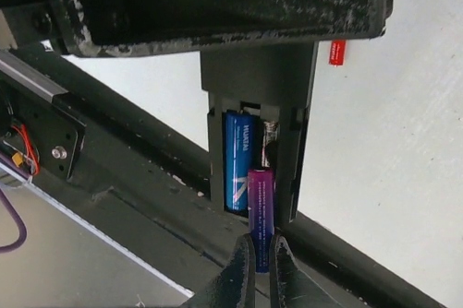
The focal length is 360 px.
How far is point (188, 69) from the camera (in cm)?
29.8
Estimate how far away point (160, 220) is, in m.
0.373
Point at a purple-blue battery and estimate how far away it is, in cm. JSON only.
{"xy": [260, 177], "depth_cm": 13.3}
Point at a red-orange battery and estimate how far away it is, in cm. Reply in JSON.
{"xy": [335, 55], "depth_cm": 25.2}
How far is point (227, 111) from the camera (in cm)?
13.1
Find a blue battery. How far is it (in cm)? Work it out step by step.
Position in the image: (239, 126)
Edge pixels: (225, 161), (251, 161)
Size in pixels = 251 - 225 = 26 px
Real size ≈ 1.0 cm
Depth = focal length · real size / size in pixels = 360 · 1.0 / 26 = 13.8 cm
